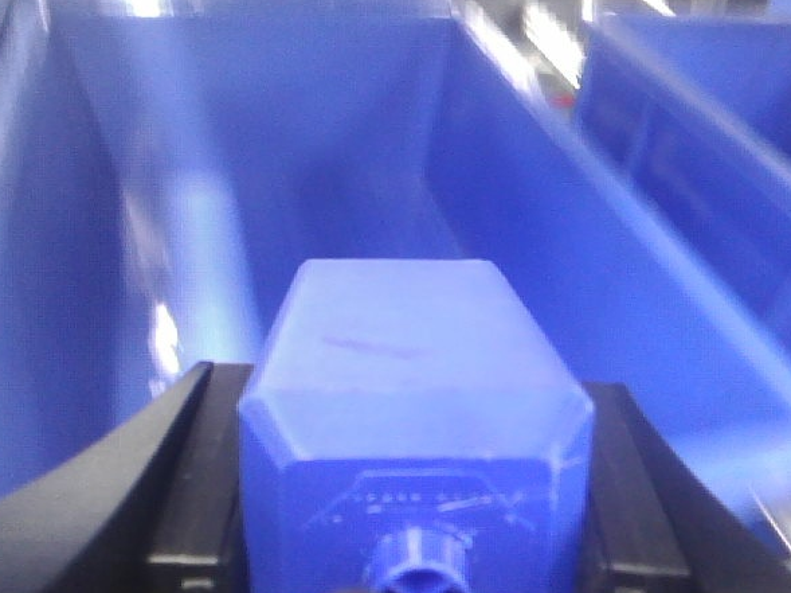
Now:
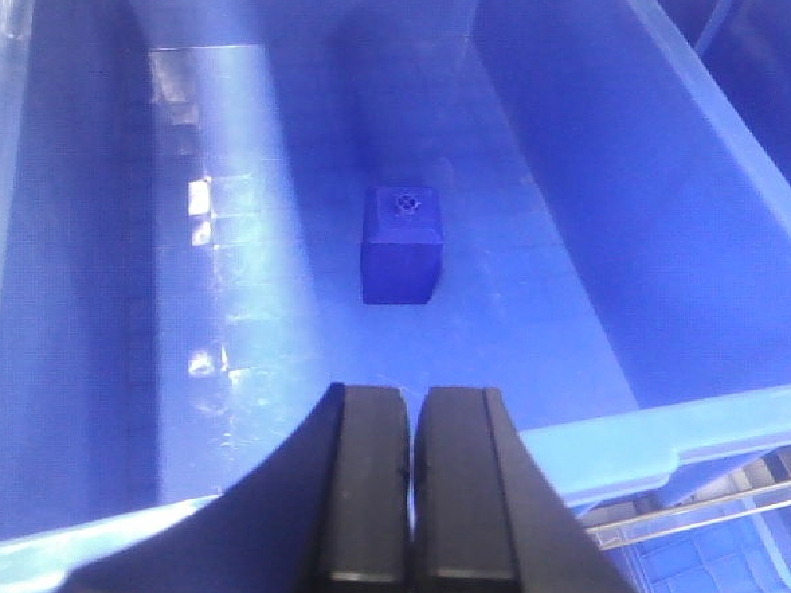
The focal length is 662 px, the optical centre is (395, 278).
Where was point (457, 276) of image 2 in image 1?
hidden
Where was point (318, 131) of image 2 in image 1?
[281, 259]
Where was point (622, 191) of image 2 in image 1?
[563, 300]
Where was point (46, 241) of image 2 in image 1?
[7, 341]
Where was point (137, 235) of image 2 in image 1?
[97, 356]
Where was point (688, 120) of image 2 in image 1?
[612, 230]
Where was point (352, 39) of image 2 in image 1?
[314, 181]
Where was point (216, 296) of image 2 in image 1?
hidden
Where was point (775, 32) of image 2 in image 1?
[686, 165]
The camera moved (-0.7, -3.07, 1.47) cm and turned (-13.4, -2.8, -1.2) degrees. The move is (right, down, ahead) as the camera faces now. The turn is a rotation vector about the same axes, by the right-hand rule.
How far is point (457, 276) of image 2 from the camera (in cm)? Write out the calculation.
Match in image 1: hidden, so can't triangulate
Estimated depth ≈ 46.0 cm
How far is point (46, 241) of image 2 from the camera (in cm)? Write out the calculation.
Match in image 1: (7, 341)
Lens distortion: small
With the camera's turn undone = (7, 341) rotated by (13.4, 2.8, 1.2) degrees = (47, 178)
Disparity in y = 178 - 241 = -63 px
Pixels from centre = 178 - 278 = -100 px
Depth = (focal length * move down - pixels from centre * move ahead) / disparity = (662 * (-3.07) - (-100) * 1.47) / (-63) = (-2032.34 - (-147)) / (-63) = -1885.34 / (-63) = 29.9 cm
